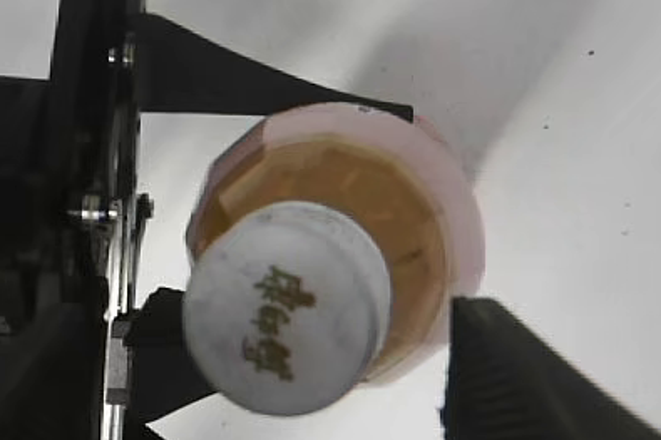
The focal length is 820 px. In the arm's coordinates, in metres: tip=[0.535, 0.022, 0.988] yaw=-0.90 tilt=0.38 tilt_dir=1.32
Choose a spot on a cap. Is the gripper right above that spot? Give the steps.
Cap: pixel (288, 306)
Spot straight below the gripper: (271, 360)
Offset right in the picture ~ 0.003 m
Offset up in the picture ~ 0.008 m
Picture right, in the arm's axes = (cos(yaw), sin(yaw)) = (cos(-0.90), sin(-0.90)) = (0.622, -0.783)
Picture up, in the arm's axes = (-sin(yaw), cos(yaw)) = (0.783, 0.622)
Move = offset right * picture right + offset up * picture up = 0.003 * (0.622, -0.783) + 0.008 * (0.783, 0.622) = (0.008, 0.003) m
Goal = tip + move = (0.535, 0.022) + (0.008, 0.003) = (0.543, 0.025) m
Distance to move = sqrt(0.008**2 + 0.003**2) = 0.009 m
Lined up (within 0.02 m)? 0.009 < 0.02, so yes
